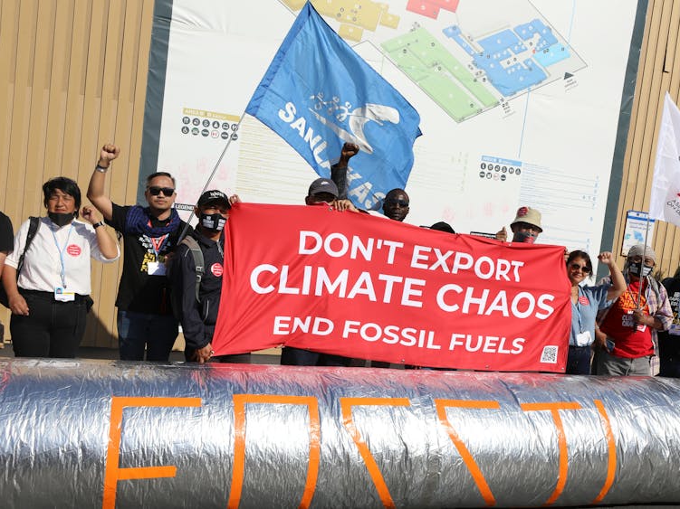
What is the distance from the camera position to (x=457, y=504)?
373 cm

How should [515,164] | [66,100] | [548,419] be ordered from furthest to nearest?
[515,164] > [66,100] > [548,419]

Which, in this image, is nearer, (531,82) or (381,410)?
(381,410)

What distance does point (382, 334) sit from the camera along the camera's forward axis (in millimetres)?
4316

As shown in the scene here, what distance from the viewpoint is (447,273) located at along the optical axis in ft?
14.7

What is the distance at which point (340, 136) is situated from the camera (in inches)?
185

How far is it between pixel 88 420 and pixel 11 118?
4578mm

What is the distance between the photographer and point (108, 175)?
23.1 ft

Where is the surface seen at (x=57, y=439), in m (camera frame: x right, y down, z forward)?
(-1.26, 0.83, 3.09)

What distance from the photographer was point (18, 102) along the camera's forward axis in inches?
264

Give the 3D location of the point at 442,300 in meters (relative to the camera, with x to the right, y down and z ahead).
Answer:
(0.66, 0.30, 4.44)

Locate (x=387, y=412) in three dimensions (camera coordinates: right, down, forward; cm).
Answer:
(25, 83, 365)

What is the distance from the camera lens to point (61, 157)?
687 centimetres

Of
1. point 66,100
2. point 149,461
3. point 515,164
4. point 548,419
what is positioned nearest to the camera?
point 149,461

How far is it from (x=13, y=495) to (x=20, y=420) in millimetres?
316

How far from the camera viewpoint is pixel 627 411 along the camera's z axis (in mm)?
4085

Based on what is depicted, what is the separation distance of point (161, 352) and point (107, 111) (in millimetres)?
3492

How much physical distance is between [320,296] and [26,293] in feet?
5.93

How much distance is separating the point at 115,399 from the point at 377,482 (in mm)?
1360

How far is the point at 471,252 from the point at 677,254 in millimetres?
5956

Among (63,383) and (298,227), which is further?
(298,227)

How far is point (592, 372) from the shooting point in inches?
247
